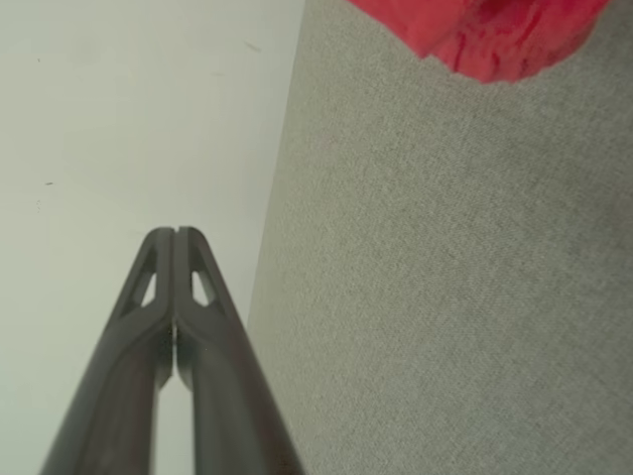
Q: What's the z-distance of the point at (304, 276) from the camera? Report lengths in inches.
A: The camera is 14.3 inches from the point at (304, 276).
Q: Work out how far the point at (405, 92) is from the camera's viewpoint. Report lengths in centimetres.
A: About 23.8 centimetres.
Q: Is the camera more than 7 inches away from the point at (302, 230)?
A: Yes
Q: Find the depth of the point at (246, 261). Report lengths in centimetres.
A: It's about 70.6 centimetres away.
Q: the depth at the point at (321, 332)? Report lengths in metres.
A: Its depth is about 0.336 metres.
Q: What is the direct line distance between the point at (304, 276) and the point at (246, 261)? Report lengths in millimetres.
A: Straight line: 356 millimetres.
